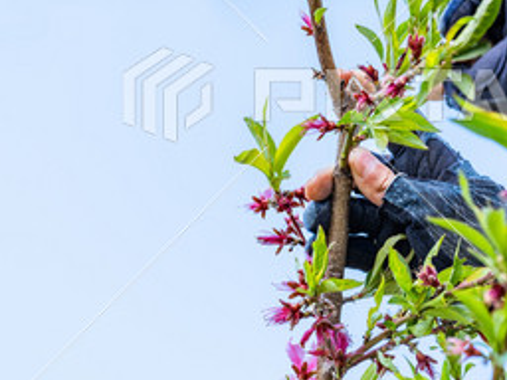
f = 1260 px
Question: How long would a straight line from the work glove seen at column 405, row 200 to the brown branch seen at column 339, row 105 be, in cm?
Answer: Roughly 9.8 cm

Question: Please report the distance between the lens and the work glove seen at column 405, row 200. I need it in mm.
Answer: Roughly 958 mm

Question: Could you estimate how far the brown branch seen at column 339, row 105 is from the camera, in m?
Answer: Roughly 1.001 m

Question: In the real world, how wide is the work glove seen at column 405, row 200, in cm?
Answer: Roughly 9.4 cm

